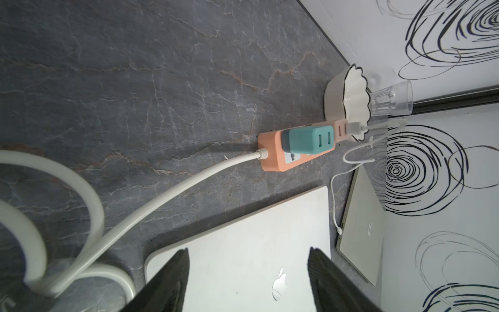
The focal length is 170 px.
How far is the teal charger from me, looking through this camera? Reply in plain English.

18.3 cm.

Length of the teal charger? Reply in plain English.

Looks like 5.8 cm.

